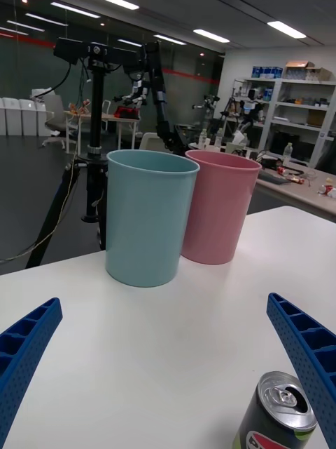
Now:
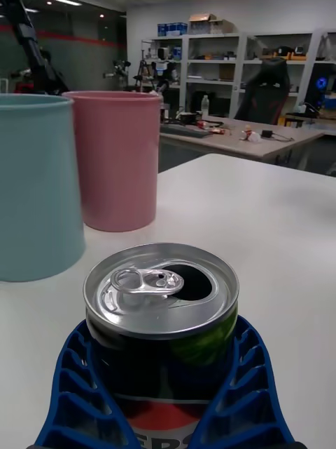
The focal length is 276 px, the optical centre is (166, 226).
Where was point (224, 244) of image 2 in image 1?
[290, 296]
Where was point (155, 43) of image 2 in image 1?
[247, 83]
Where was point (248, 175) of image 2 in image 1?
[322, 235]
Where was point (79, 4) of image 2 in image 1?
[184, 44]
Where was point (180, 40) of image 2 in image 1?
[273, 83]
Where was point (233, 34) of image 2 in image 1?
[329, 82]
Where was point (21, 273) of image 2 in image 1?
[133, 281]
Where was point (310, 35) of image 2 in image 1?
out of view
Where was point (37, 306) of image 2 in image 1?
[143, 308]
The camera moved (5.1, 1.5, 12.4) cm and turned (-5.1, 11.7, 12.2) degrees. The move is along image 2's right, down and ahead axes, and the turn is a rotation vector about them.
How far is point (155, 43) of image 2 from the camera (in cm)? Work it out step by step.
In image 1: (247, 83)
Lens distortion: small
Without the rotation = (247, 83) rotated by (5.1, -11.7, -12.2) degrees = (157, 46)
Parallax in y = 46 - 43 = 3 px, too small to triangulate
Depth by eye ≈ 706.8 cm
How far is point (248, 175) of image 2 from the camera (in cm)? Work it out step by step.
In image 1: (322, 235)
Lens distortion: small
Without the rotation = (322, 235) rotated by (5.1, -11.7, -12.2) degrees = (252, 186)
Parallax in y = 186 - 175 = 11 px
Pixels from centre = 186 - 226 = -40 px
Depth = (focal length · move down - pixels from centre · move ahead) / parallax = (276 · 1.5 - (-40) · 12.4) / 11 = (414 - (-496)) / 11 = 910 / 11 = 82.7 cm
